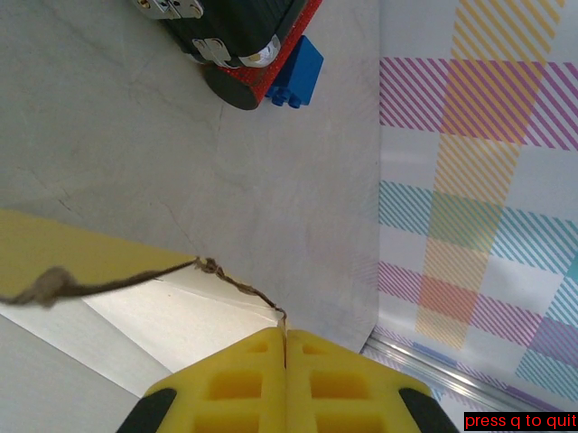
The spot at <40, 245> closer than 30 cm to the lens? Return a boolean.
true
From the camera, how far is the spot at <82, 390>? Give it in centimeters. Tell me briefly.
Maybe 21.5 cm.
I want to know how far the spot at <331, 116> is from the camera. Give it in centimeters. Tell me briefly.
Looks like 36.5 cm.
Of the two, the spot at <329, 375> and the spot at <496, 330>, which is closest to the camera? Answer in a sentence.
It looks like the spot at <329, 375> is nearer.
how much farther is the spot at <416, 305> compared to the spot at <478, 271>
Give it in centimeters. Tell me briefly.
Just about 13.0 cm.
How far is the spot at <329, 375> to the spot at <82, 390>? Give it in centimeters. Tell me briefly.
Around 20.8 cm.
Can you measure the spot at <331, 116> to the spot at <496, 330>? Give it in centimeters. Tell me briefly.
About 47.0 cm apart.
